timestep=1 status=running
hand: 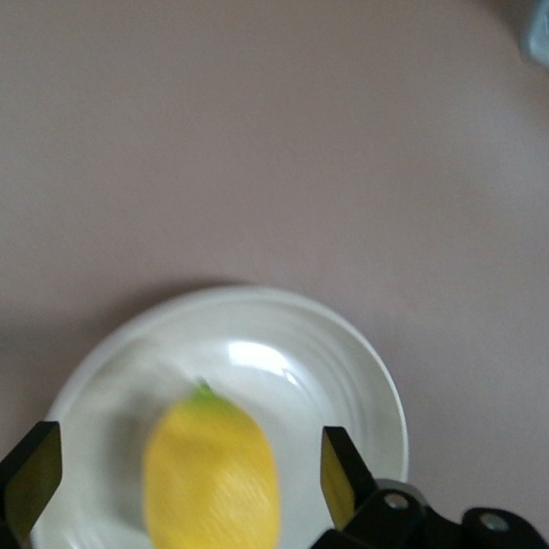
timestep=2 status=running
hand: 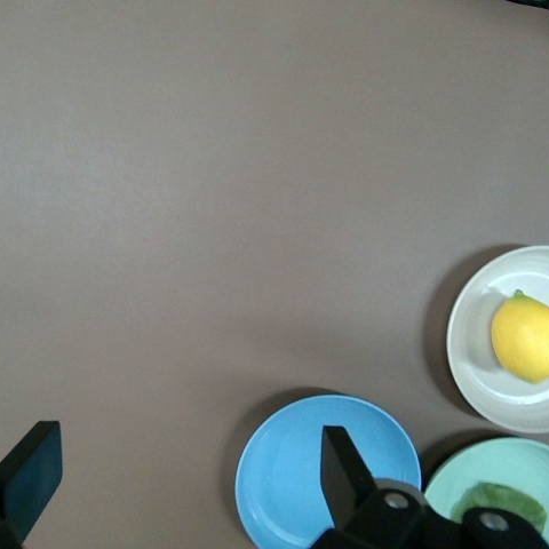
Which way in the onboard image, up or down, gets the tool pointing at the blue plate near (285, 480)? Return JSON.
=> {"result": "down"}
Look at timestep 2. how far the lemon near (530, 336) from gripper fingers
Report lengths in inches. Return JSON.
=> {"result_in": 16.2}
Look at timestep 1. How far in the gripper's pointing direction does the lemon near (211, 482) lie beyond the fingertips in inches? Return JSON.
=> {"result_in": 0.9}
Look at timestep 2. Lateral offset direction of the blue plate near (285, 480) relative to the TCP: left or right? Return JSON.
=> {"result": "right"}
